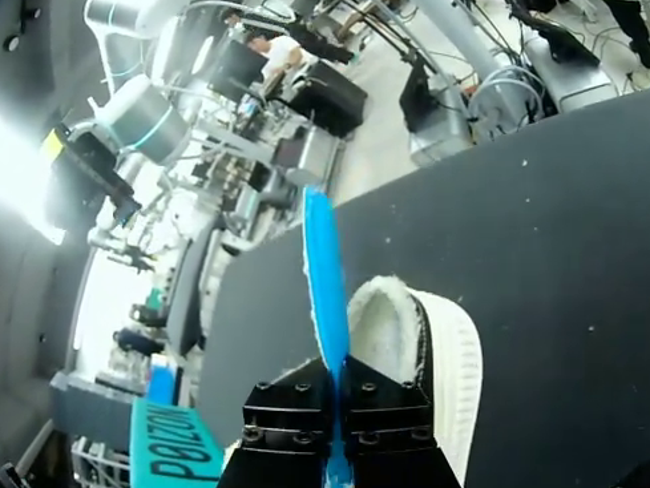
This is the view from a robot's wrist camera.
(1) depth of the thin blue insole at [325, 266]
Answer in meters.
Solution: About 0.111 meters.
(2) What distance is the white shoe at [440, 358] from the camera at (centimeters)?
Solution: About 10.8 centimeters.
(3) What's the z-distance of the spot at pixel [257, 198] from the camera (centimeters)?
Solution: About 325.3 centimeters.
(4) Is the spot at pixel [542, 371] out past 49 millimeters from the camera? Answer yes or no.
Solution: Yes.
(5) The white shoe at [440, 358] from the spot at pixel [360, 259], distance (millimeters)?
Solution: About 152 millimeters.
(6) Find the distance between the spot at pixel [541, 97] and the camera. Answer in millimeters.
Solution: About 616 millimeters.
